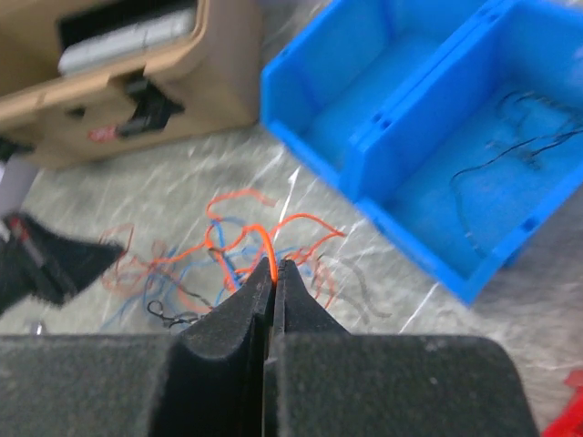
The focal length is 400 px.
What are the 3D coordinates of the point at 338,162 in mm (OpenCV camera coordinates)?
(57, -68, 482)

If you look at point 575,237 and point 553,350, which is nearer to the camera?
point 553,350

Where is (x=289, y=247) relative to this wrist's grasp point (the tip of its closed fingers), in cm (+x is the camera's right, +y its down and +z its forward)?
(0.3, 1.6, 32.1)

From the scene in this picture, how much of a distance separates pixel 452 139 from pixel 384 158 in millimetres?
110

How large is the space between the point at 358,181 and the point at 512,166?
0.166m

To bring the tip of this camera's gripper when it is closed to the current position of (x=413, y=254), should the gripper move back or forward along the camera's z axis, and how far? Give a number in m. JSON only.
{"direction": "forward", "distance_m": 0.218}

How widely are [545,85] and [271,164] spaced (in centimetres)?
31.7

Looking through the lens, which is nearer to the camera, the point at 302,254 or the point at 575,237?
the point at 575,237

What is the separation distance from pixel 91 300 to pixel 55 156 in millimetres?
236

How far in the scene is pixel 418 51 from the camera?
492 mm

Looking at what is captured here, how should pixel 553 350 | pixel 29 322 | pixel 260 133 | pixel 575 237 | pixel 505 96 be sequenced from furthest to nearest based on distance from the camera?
pixel 29 322 > pixel 260 133 > pixel 505 96 > pixel 575 237 > pixel 553 350

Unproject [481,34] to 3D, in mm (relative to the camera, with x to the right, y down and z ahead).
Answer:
(168, -163, 346)

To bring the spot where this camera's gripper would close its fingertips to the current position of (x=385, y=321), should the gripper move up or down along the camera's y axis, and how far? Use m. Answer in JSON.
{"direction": "down", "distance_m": 0.087}

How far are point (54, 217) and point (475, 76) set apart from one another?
2.117 feet

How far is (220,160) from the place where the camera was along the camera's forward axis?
555mm

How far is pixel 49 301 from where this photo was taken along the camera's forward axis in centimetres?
37.8

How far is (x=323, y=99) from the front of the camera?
1.650 ft

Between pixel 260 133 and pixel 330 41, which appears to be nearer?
pixel 330 41

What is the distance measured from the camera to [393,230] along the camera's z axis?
0.372 m

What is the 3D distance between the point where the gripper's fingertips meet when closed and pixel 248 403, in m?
0.090

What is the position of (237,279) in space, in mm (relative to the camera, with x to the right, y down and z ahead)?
(-66, 73, 479)

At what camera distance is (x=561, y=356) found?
0.337 m

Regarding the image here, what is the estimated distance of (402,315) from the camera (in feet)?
1.304

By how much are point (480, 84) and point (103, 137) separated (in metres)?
0.495

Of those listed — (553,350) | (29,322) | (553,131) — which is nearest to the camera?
(553,350)

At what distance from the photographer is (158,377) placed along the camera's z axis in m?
0.032

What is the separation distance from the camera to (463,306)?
0.379 m
